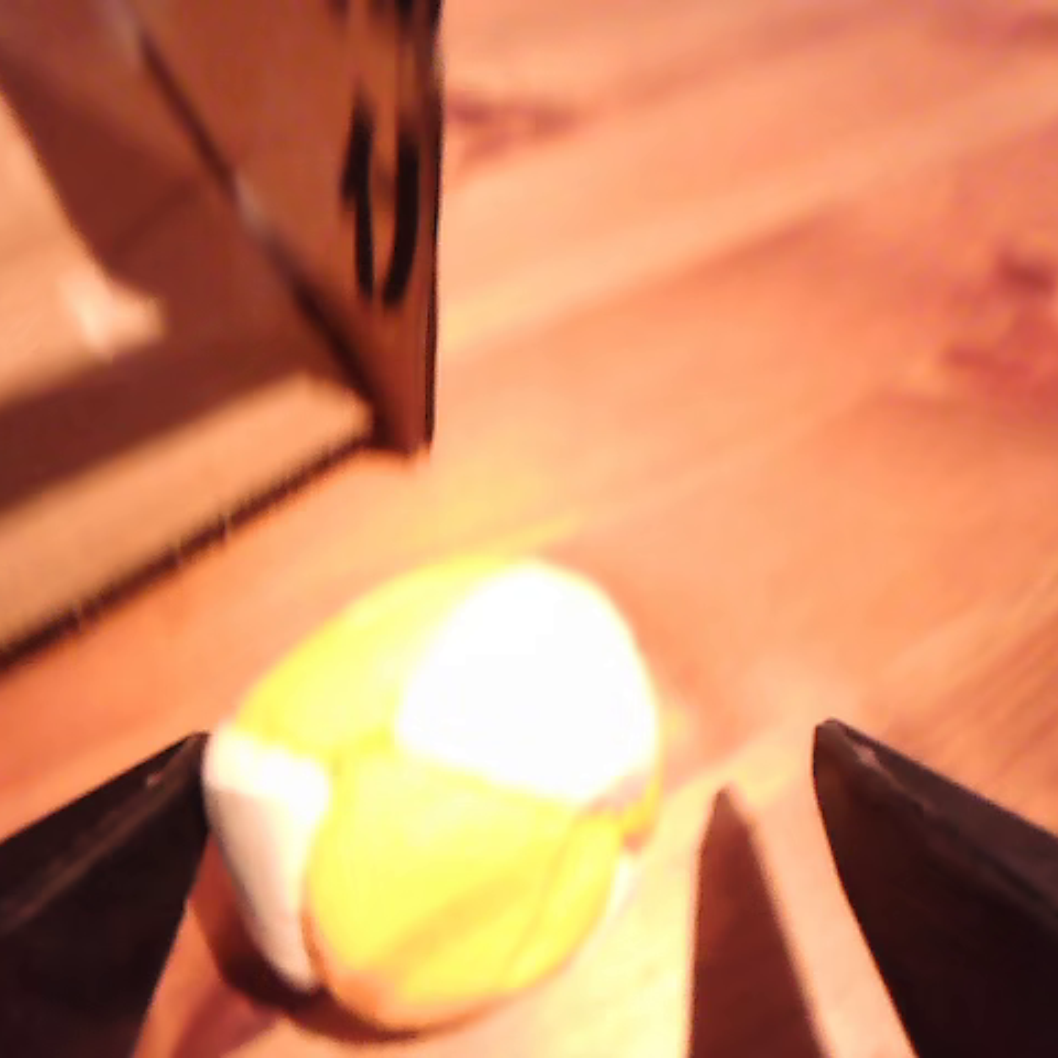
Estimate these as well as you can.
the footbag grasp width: 5.2 centimetres
